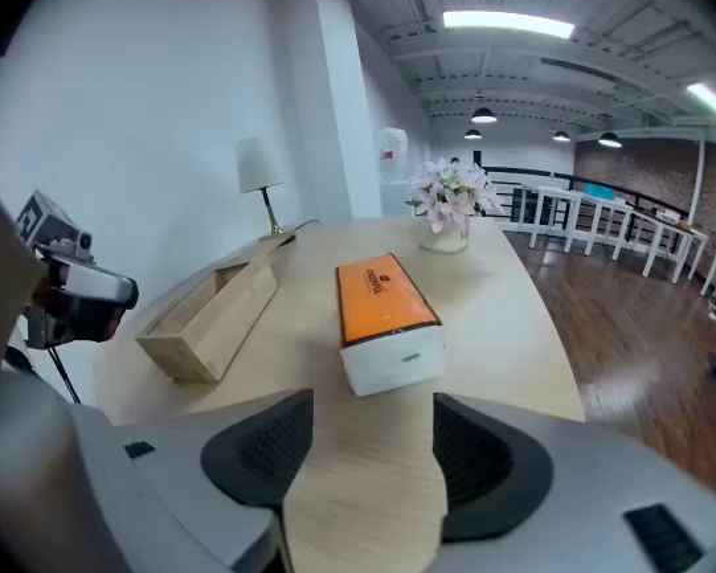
What is the distance between the camera and point [433, 367]? I need it in millimeters. Roughly is fine. Don't use digits.
=> One hundred sixty-nine millimetres.
Find any box and give the pixel.
=> [387, 311]
Who's closer to the camera, point [442, 144] or point [347, 248]?
=> Point [347, 248].
